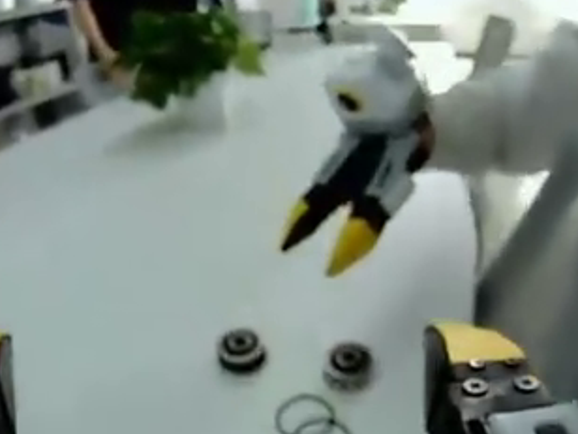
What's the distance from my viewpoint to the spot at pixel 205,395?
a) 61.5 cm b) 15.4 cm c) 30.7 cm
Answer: c)
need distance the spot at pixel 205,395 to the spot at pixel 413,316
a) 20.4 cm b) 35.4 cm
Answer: a)
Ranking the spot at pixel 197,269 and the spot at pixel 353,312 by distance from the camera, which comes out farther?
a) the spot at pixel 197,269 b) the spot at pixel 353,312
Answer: a)
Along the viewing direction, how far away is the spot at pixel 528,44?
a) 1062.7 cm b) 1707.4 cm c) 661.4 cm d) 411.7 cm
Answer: d)
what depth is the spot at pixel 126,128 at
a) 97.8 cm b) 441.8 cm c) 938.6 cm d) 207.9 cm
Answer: a)
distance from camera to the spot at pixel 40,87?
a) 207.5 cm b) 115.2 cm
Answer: a)
